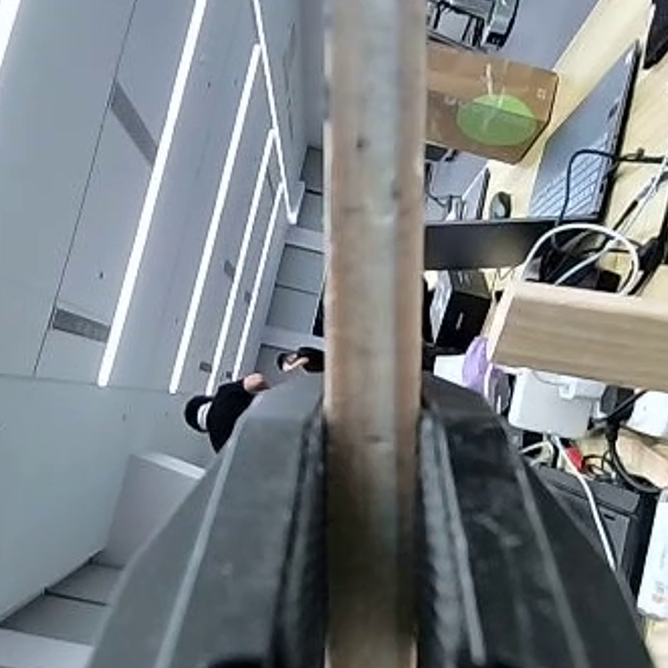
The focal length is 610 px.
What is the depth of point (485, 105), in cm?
120.8
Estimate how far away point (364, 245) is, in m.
0.073
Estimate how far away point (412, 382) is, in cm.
7.6
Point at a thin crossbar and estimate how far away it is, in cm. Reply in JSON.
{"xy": [372, 158], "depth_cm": 7.2}
